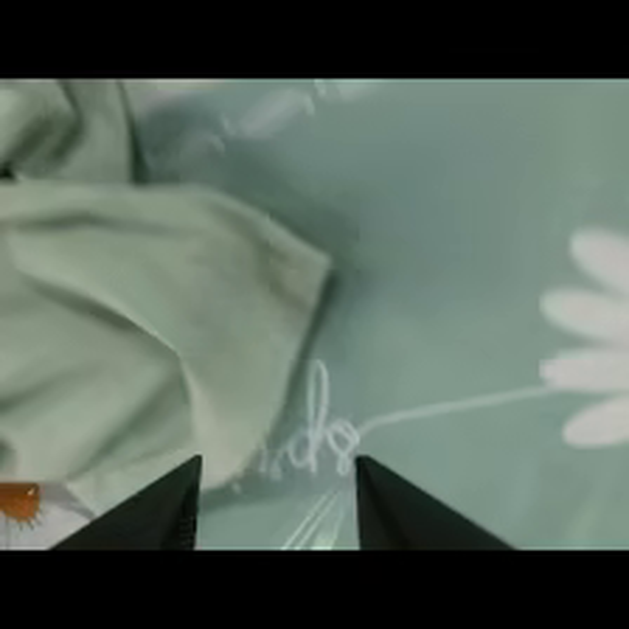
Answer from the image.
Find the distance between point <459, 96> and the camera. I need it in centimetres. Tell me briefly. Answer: Maybe 19.7 cm.
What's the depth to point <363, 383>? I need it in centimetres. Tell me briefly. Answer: 23.5 cm, roughly.
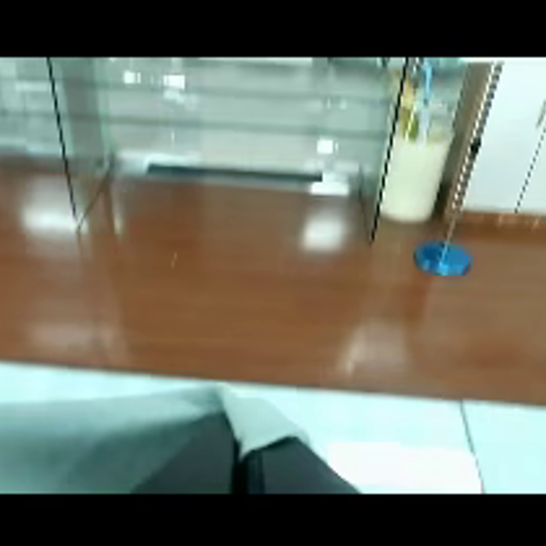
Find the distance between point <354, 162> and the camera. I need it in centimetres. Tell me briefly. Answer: Maybe 189.1 cm.
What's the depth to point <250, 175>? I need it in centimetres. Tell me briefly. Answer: 193.7 cm, roughly.
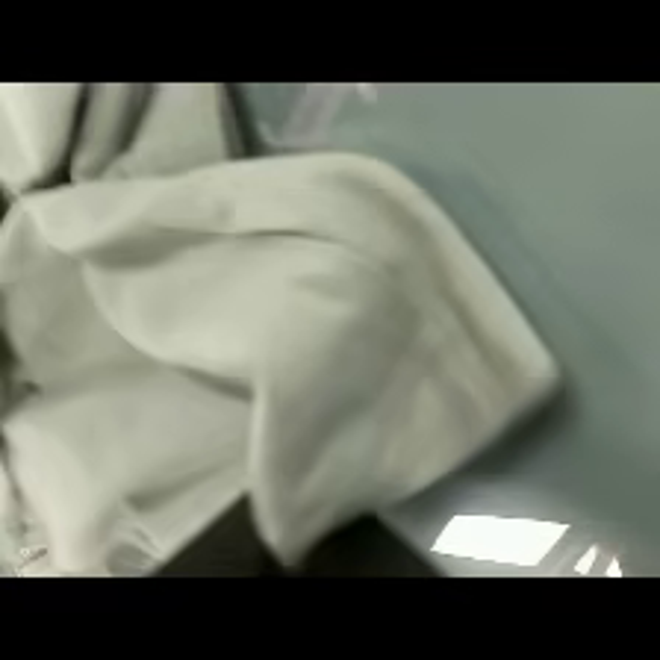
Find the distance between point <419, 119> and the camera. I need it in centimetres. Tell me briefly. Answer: Maybe 12.9 cm.
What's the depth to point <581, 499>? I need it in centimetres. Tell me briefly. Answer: 13.6 cm, roughly.
